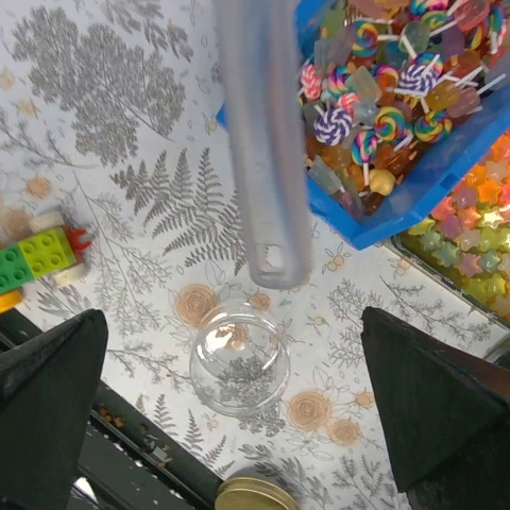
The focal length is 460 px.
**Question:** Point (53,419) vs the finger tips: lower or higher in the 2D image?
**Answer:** Lower.

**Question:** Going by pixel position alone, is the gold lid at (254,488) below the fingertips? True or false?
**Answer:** True.

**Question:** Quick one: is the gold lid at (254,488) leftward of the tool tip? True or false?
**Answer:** false

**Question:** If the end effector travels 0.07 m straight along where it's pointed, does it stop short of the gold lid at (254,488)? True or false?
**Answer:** false

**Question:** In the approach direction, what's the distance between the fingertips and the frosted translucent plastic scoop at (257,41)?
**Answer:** 7.1 cm forward.

